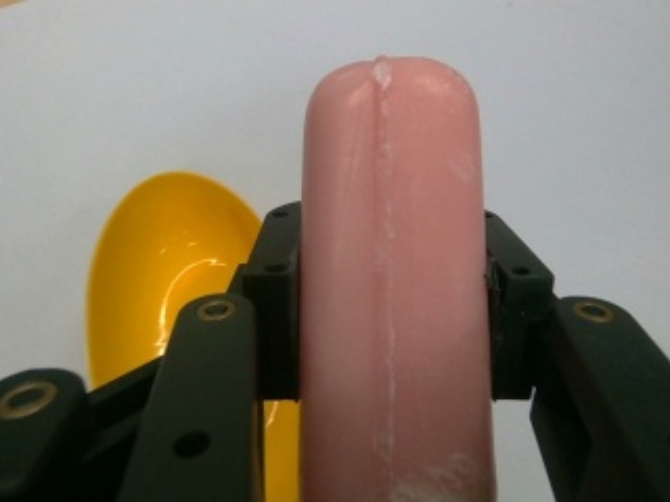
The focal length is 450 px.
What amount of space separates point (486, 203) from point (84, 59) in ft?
0.798

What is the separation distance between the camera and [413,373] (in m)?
0.073

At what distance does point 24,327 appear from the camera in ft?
0.684

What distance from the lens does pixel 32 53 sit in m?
0.265

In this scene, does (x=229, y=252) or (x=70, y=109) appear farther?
(x=70, y=109)

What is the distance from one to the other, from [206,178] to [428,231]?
0.119 m

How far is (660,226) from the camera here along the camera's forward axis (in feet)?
0.776

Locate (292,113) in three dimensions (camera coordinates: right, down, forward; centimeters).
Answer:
(-2.4, -7.7, 25.6)

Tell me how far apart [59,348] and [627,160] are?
12.12 inches

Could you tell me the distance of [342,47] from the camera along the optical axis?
0.905 feet

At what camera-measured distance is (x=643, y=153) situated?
0.828 ft

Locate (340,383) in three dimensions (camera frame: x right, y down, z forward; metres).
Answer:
(0.001, 0.022, 0.076)

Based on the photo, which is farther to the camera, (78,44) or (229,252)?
(78,44)

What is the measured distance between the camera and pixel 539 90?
10.57 inches

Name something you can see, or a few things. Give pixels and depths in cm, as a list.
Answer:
- shiny yellow spoon (168,272): 18.4 cm
- glossy pink sausage (392,291): 7.6 cm

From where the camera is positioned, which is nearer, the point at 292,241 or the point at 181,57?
the point at 292,241

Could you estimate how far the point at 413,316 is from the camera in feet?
0.246

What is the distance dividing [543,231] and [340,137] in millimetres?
187
